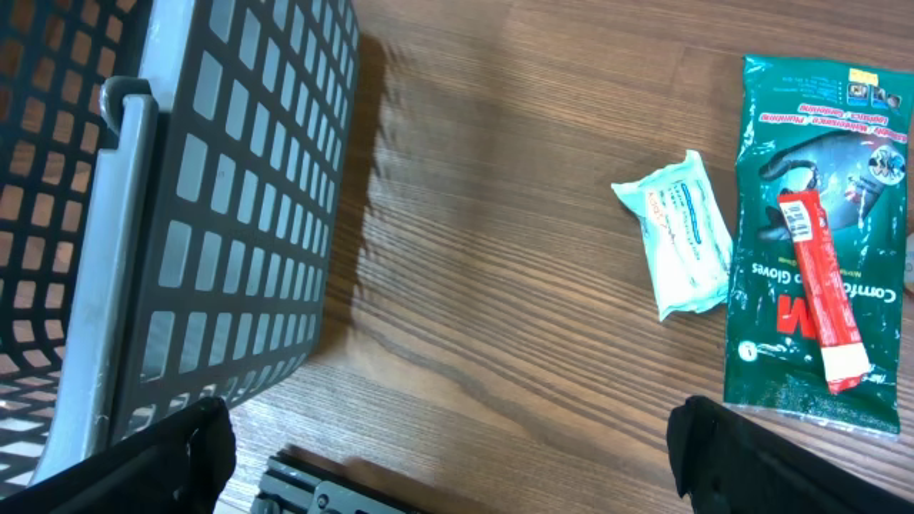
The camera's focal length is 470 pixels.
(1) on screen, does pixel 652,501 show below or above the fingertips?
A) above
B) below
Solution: B) below
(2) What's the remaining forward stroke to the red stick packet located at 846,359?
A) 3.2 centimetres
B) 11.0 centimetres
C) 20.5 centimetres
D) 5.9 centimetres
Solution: C) 20.5 centimetres
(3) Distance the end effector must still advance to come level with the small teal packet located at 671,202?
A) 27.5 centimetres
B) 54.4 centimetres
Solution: A) 27.5 centimetres
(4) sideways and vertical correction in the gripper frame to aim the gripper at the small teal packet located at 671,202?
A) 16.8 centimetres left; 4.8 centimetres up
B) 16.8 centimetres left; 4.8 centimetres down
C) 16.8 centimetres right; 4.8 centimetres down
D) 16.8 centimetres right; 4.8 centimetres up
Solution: C) 16.8 centimetres right; 4.8 centimetres down
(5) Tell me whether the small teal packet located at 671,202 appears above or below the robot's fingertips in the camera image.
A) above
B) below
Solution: A) above
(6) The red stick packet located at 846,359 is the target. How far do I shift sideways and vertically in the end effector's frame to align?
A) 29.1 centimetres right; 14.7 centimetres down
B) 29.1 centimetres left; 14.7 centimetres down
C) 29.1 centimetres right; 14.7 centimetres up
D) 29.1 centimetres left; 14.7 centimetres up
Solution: A) 29.1 centimetres right; 14.7 centimetres down
